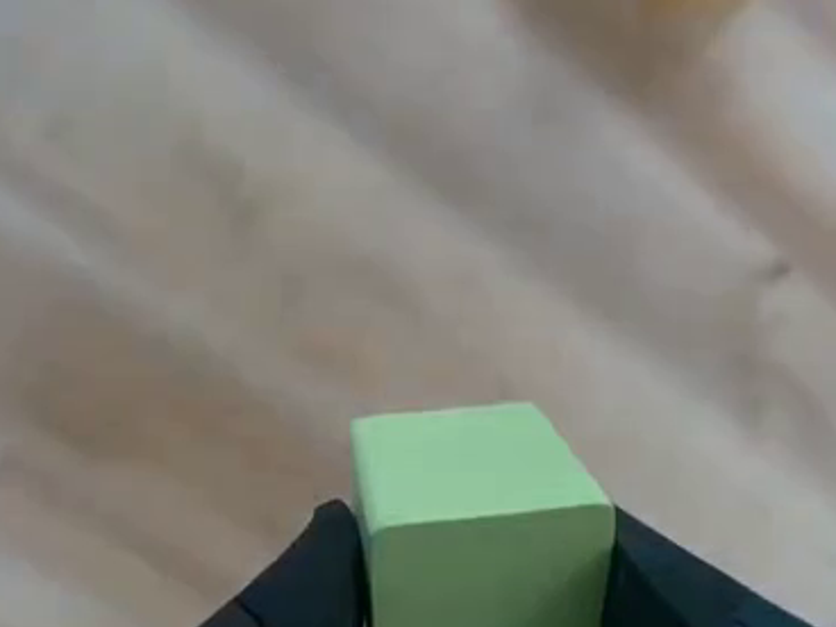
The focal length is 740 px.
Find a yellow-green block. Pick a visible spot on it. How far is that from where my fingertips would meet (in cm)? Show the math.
Where the fingertips would meet: at (473, 537), depth ≈ 10.9 cm
Yellow-green block: at (480, 553), depth ≈ 8.5 cm
Forward = object depth - fingertip depth = 8.5 - 10.9 = -2.4 cm
Right of the fingertips ≈ -0.2 cm
Down from the fingertips ≈ -0.2 cm
Distance = √(forward² + right² + down²) = √((-2.4)² + (-0.2)² + (-0.2)²) = 2.4 cm
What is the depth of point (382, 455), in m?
0.100
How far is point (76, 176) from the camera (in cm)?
15.2
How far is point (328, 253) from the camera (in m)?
0.167
